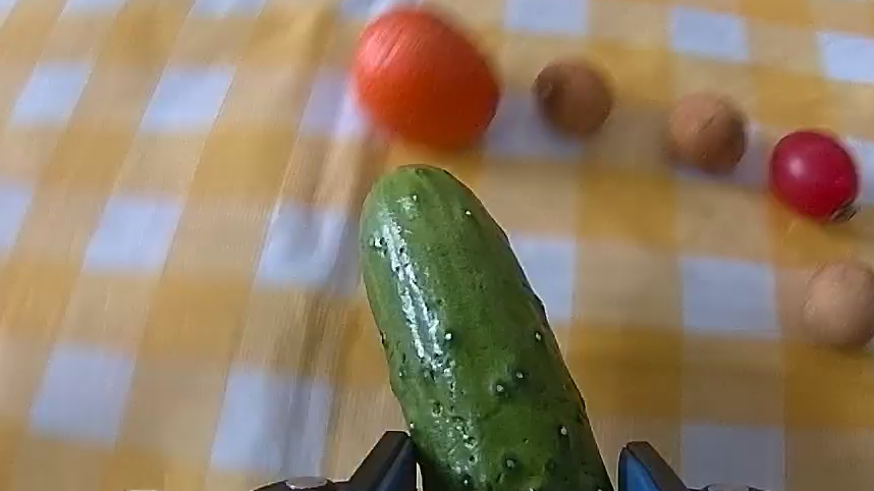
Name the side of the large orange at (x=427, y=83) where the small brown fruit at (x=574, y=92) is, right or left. Right.
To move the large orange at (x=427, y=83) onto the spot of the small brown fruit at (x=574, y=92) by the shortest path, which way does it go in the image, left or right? Right.
